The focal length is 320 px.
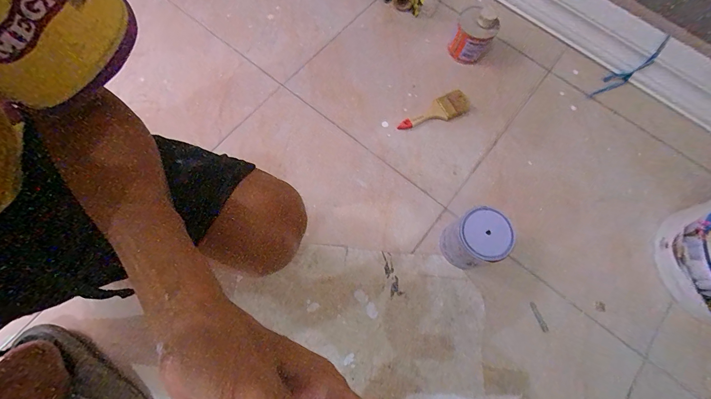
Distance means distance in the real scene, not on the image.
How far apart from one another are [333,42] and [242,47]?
0.779ft

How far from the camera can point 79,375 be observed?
0.56m

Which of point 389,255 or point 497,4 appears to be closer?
point 389,255

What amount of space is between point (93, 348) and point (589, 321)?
38.03 inches

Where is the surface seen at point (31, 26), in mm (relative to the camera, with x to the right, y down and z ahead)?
(-231, -123, 231)

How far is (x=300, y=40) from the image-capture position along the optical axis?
0.88 meters

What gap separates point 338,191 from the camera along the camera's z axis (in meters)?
0.74

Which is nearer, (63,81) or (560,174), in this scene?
(63,81)

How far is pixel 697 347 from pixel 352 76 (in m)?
0.91

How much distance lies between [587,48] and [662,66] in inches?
6.59

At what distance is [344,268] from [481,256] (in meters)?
0.27

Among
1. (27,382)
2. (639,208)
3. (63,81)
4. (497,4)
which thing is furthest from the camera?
(497,4)

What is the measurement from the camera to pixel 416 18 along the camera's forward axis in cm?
89.4

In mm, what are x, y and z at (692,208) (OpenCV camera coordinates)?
(708, 18, 683)

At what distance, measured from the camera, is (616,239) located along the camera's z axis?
0.72 metres

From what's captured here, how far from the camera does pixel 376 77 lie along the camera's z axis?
0.84 metres

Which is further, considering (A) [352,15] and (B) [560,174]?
(A) [352,15]

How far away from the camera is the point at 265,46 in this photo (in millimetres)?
858

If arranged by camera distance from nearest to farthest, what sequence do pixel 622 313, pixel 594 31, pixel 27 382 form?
1. pixel 27 382
2. pixel 622 313
3. pixel 594 31

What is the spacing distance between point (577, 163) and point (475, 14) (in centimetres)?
44.6

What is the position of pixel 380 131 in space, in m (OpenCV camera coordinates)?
(0.061, -0.164, 0.788)

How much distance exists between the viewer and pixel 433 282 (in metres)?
0.68

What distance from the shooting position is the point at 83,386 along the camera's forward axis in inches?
21.76
